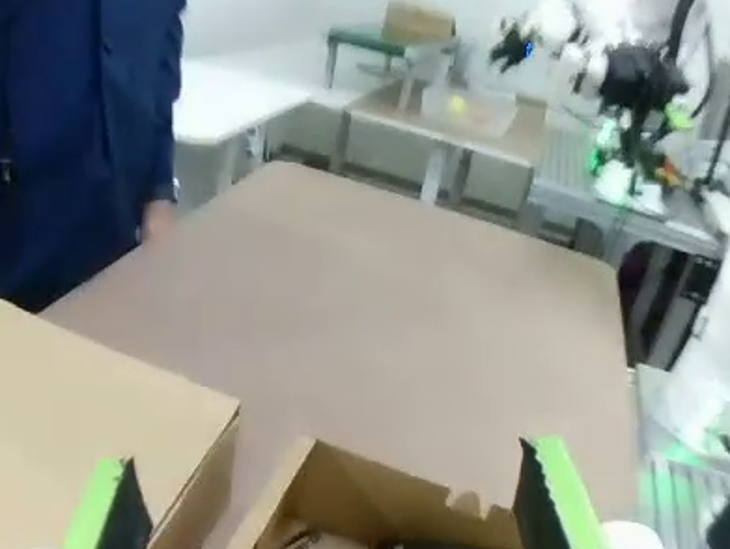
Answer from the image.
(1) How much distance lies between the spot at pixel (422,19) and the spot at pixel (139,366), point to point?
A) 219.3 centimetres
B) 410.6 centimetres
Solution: A) 219.3 centimetres
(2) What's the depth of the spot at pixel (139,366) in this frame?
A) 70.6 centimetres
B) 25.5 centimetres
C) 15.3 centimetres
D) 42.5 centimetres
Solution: D) 42.5 centimetres
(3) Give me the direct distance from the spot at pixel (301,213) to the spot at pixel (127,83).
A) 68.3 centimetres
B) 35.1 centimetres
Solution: B) 35.1 centimetres
